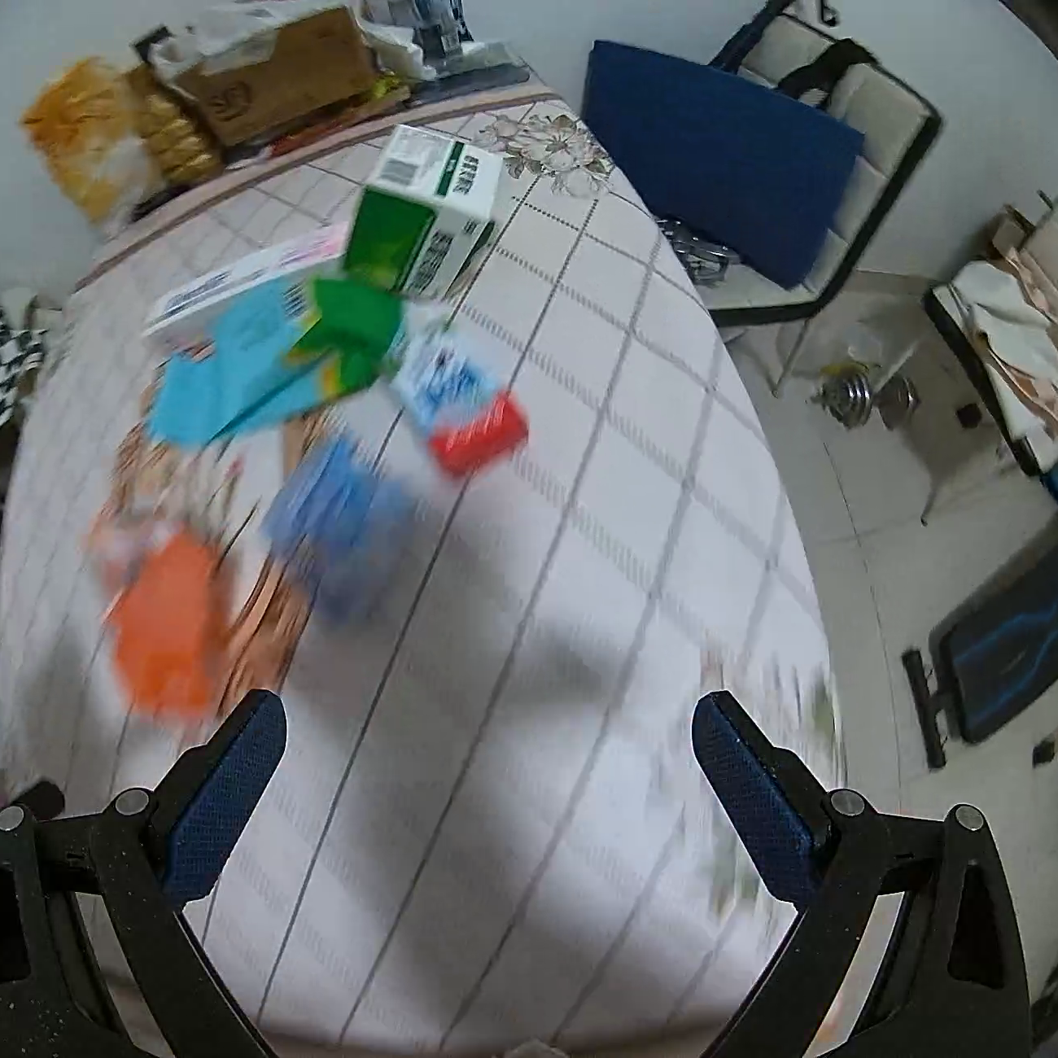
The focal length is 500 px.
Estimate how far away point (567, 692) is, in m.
0.241
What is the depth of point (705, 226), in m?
0.619
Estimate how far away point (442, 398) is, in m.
0.258
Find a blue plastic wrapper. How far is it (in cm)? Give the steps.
Pixel: (339, 523)
Endpoints: (301, 584), (380, 475)
Apparent size = √((380 − 301)² + (584 − 475)²) = 135 px
Real size ≈ 7.7 cm
Distance from the camera = focal length × real size / apparent size = 500 × 7.7 / 135 = 28.5 cm
